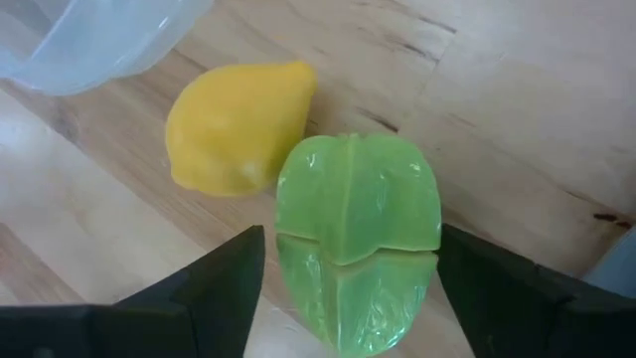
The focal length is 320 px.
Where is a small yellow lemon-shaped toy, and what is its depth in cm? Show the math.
Position in the image: (237, 117)
Edges: (166, 133), (304, 126)
Apparent size = sqrt((304 - 166)^2 + (133 - 126)^2) = 138 px
Real size: about 4.6 cm
Distance from the camera = focal length * real size / apparent size = 320 * 4.6 / 138 = 10.7 cm
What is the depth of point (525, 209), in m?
0.105
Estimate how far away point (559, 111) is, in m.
0.098
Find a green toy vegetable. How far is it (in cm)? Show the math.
Position in the image: (359, 217)
Edges: (277, 245), (438, 245)
Apparent size = 438 - 277 = 161 px
Real size: about 4.6 cm
Distance from the camera = focal length * real size / apparent size = 320 * 4.6 / 161 = 9.1 cm
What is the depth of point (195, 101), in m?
0.101
